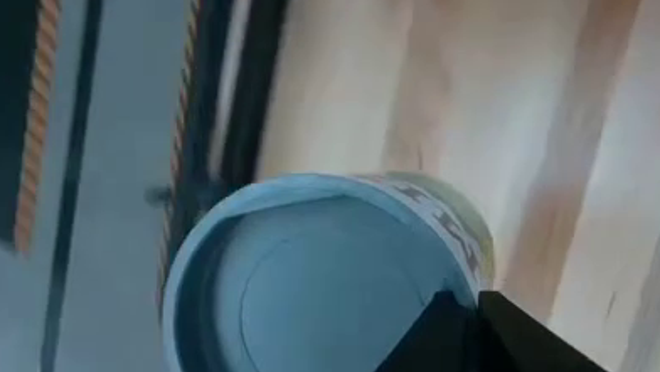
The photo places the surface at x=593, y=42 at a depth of 244 mm.
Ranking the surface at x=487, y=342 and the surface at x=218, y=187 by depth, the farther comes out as the surface at x=218, y=187.
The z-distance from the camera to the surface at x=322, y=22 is 316 mm.
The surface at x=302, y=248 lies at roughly 115 mm from the camera.
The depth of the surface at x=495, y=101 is 268 mm.
